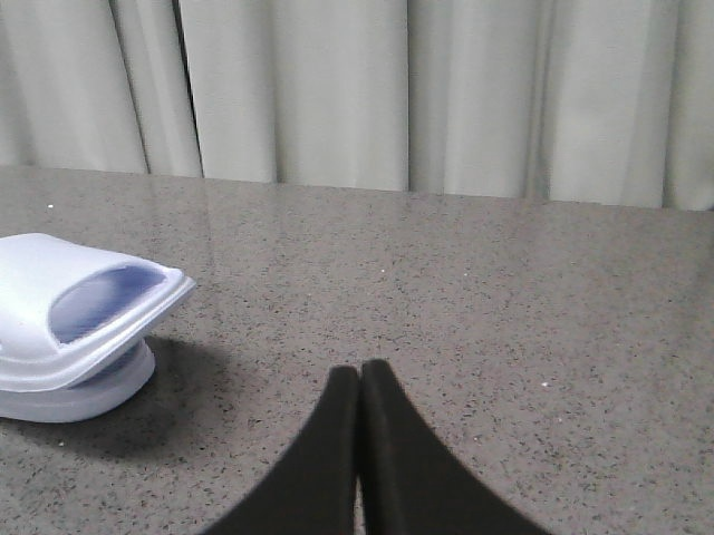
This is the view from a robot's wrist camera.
I'd like the distance from the camera to point (47,314).

Relative to the camera, point (47,314) sits at a depth of 26.2 cm.

I'd like the distance from the camera to point (626,69).

Relative to the camera, point (626,69) sits at a depth of 58.1 cm.

I'd like the distance from the camera to point (84,435).

Relative to the camera, point (84,435) sits at a depth of 31.6 cm.

I'd like the distance from the camera to point (445,210).

Relative to the camera, point (445,210) sits at a depth of 62.3 cm.

I'd like the distance from the camera to point (626,411).

Relative to the camera, point (626,411) sits at a depth of 33.7 cm.

